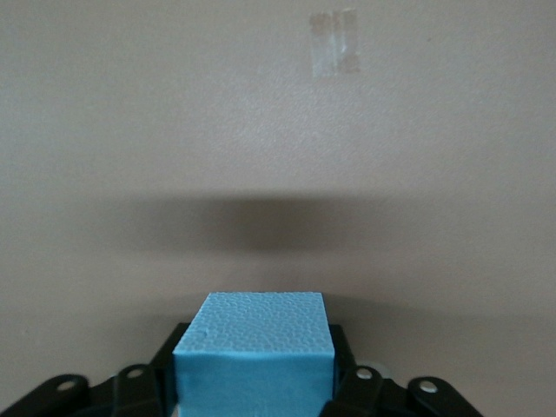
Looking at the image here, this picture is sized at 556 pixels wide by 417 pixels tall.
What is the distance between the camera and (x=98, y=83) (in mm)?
165

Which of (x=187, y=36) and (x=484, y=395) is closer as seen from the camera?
(x=187, y=36)

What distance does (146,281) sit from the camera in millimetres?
179

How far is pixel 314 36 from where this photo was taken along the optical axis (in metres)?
0.16

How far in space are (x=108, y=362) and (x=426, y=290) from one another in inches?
7.01

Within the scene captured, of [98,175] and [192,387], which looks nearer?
[192,387]

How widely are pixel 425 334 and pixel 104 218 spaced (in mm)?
180

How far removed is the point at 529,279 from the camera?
174mm

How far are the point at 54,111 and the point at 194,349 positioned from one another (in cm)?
13.7

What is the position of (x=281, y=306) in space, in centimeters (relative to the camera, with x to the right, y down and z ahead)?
(0.0, 4.4, 15.8)

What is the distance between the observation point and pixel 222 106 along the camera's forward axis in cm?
16.6

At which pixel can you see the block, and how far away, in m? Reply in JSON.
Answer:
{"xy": [261, 326], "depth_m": 0.141}

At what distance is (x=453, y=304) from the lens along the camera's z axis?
6.95 inches

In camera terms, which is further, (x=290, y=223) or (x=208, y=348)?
(x=290, y=223)

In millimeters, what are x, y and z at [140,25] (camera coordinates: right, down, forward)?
(-68, -90, 161)

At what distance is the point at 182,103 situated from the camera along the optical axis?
0.17m

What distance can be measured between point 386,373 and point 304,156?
0.13 m

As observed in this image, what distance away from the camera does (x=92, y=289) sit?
18.0 cm
